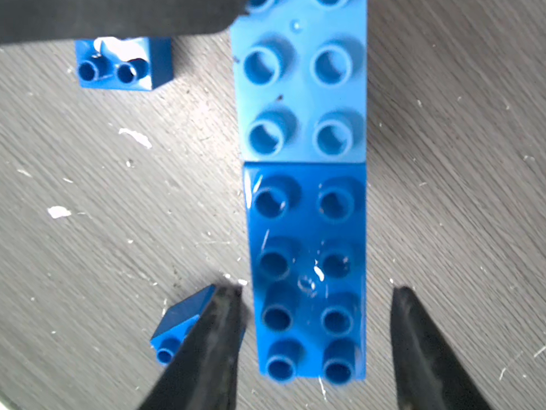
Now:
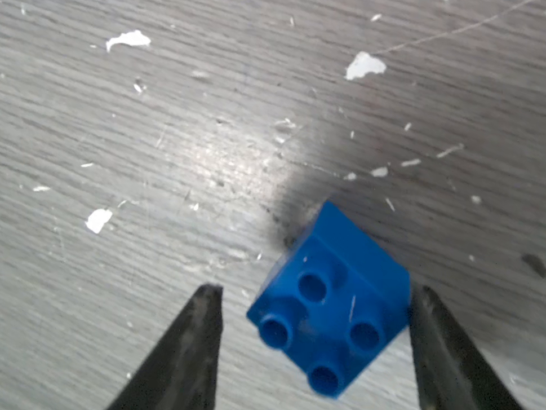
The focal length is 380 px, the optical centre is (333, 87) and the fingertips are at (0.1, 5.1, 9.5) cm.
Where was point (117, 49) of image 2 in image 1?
[127, 137]
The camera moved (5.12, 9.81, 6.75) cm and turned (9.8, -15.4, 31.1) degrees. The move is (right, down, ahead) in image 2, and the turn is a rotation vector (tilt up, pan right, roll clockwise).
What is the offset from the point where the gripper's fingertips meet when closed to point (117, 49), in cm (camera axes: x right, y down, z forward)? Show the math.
Match in image 1: (127, 137)
Lens distortion: small
Without the rotation = (127, 137) rotated by (-9.8, 15.4, -31.1) degrees = (301, 266)
Shift in y = 266 - 49 = 217 px
Pixels from centre = 266 - 87 = 179 px
Depth = (focal length * move down - pixels from centre * move ahead) / shift = (380 * 9.81 - 179 * 6.75) / 217 = (3727.8 - 1208.25) / 217 = 2519.55 / 217 = 11.6 cm
Right of the camera = (x - centre x) * depth / focal length = (117 - 333) * 11.6 / 380 = -6.6 cm
Down from the camera = (y - centre y) * depth / focal length = (49 - 87) * 11.6 / 380 = -1.2 cm
From the fingertips = (right, down, depth) - fingertips = (-6.6, -1.2, 11.6) - (0.1, 5.1, 9.5) = (-6.7, -6.3, 2.1) cm
Is that point where the fingertips would close? no
